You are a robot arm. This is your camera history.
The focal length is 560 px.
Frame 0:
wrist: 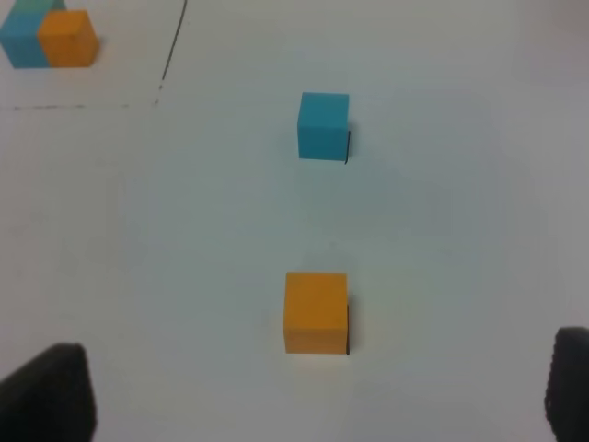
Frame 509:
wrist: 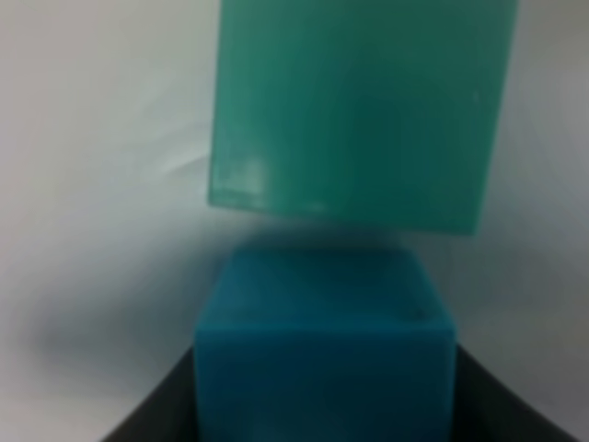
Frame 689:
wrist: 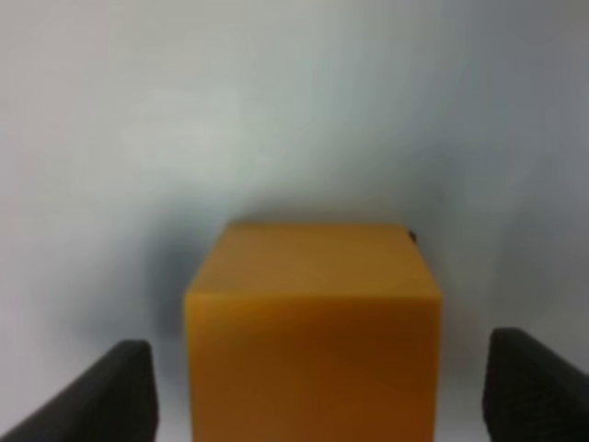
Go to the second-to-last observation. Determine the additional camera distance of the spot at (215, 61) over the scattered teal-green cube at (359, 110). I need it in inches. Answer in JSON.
{"value_in": 1.2}
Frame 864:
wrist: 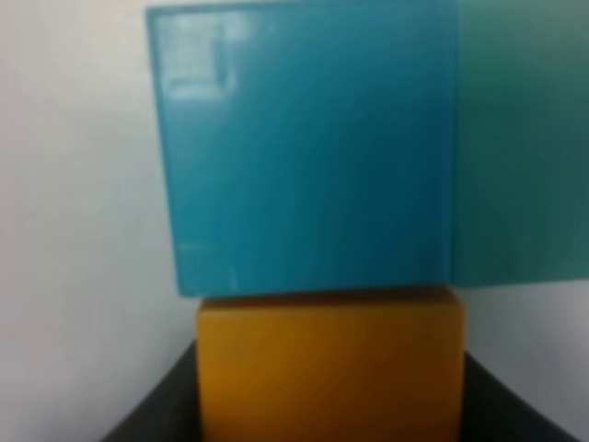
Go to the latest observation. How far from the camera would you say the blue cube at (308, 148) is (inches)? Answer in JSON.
{"value_in": 3.3}
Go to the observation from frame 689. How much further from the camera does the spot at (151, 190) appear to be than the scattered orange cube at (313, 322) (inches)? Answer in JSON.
{"value_in": 1.6}
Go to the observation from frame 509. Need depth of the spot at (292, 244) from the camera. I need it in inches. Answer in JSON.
{"value_in": 5.2}
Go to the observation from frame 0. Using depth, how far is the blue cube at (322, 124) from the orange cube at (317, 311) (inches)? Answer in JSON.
{"value_in": 6.8}
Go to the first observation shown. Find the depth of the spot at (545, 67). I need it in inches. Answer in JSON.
{"value_in": 22.3}
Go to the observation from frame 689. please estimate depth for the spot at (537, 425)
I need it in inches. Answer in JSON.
{"value_in": 4.0}
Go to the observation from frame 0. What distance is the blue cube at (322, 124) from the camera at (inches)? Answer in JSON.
{"value_in": 18.3}
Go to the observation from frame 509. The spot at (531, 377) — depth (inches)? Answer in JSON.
{"value_in": 3.8}
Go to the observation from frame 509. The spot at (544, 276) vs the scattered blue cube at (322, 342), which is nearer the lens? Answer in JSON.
{"value": "scattered blue cube at (322, 342)"}
